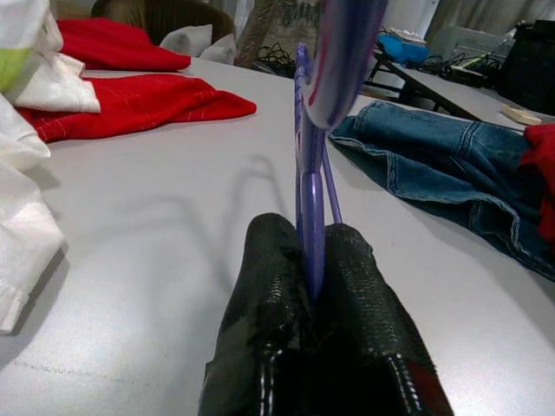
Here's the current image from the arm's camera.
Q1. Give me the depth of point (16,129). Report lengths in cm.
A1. about 20.3 cm

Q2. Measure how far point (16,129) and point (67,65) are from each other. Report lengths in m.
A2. about 0.173 m

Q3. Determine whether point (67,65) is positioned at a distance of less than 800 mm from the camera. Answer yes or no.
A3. yes

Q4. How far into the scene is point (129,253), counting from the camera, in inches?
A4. about 7.8 in

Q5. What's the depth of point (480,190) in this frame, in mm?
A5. about 370 mm

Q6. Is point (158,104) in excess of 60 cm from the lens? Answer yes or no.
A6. no

